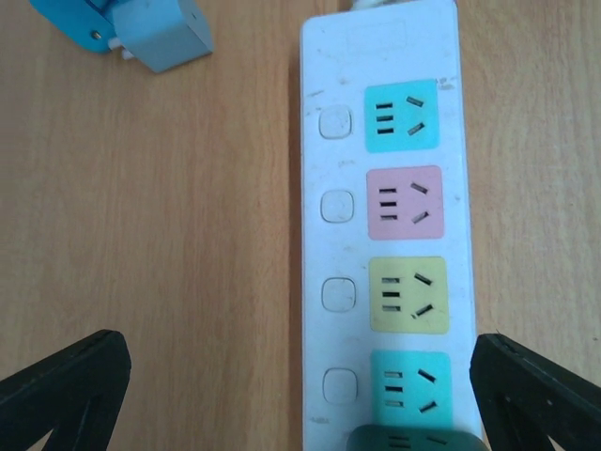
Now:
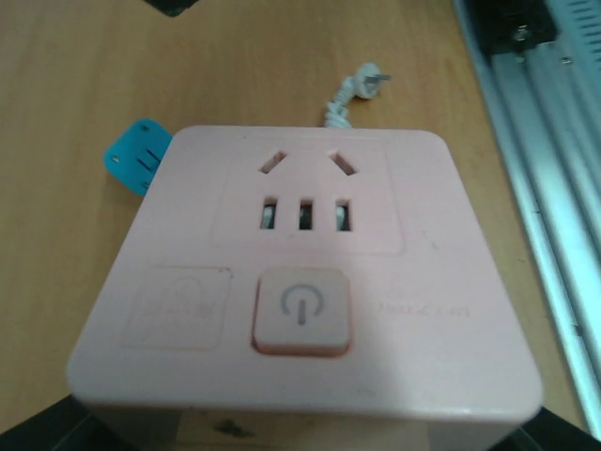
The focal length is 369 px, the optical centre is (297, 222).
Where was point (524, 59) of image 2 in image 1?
out of view
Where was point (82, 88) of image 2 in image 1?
out of view
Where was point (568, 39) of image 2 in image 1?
out of view
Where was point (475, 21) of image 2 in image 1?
out of view
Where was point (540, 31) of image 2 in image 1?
out of view
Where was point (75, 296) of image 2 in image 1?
[27, 187]
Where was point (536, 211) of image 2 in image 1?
out of view
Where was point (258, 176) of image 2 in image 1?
moved
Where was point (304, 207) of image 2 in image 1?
moved
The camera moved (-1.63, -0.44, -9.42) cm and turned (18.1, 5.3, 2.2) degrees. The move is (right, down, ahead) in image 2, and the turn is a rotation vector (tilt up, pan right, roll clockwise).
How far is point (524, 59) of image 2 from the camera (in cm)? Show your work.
Same point in image 1: out of view, so can't triangulate
Depth ≈ 35.4 cm
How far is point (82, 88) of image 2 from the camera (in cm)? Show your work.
Same point in image 1: out of view, so can't triangulate
Depth ≈ 44.6 cm
